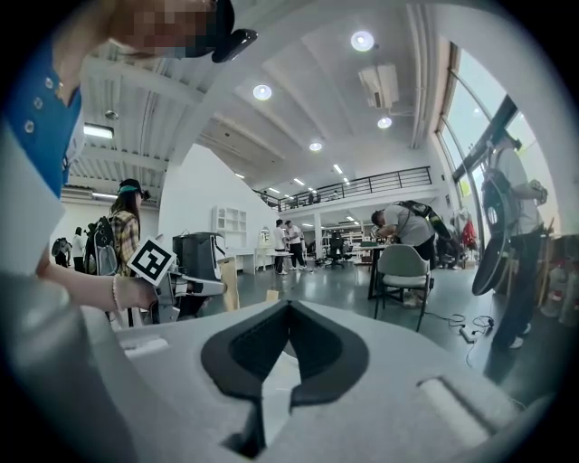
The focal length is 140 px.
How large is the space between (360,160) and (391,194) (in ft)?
7.334

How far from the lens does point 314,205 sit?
6523 millimetres

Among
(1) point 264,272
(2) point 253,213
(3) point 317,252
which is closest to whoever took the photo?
(1) point 264,272

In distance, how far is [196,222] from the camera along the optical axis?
9.535ft

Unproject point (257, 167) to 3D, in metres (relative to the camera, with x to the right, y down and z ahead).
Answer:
(-2.167, -4.212, 8.205)

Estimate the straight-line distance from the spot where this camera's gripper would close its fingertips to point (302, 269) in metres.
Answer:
4.346

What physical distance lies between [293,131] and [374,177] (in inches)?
169.50

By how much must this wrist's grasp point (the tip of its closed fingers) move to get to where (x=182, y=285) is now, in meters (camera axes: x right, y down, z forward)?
(-0.194, 0.045, 0.097)

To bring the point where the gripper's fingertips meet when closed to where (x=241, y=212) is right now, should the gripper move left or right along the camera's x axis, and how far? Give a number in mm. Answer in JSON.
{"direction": "left", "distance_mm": 1495}

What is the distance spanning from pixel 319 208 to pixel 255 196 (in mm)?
3165

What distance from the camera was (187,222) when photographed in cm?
269.9

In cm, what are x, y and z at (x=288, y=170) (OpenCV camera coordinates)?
(-16.1, -375.7, 778.8)

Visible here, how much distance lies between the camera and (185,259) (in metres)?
1.904

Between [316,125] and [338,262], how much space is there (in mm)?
5967

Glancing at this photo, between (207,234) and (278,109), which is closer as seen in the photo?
(207,234)

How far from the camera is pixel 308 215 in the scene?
6.849 m

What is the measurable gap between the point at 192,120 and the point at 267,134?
5628 mm

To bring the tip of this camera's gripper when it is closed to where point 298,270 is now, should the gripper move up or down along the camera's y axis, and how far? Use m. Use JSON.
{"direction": "down", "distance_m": 1.162}

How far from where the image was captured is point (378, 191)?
4.973 meters

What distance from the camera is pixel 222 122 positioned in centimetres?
450.1

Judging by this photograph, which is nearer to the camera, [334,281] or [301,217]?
[334,281]

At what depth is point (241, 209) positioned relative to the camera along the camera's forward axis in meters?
4.070

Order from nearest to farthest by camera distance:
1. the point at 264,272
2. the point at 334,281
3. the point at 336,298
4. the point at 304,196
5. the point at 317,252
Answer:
the point at 336,298 < the point at 334,281 < the point at 264,272 < the point at 317,252 < the point at 304,196

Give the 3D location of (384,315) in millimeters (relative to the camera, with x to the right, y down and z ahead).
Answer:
(1041, 915, 1191)

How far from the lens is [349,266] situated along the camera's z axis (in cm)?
440.8

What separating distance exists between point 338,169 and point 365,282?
6.968 meters
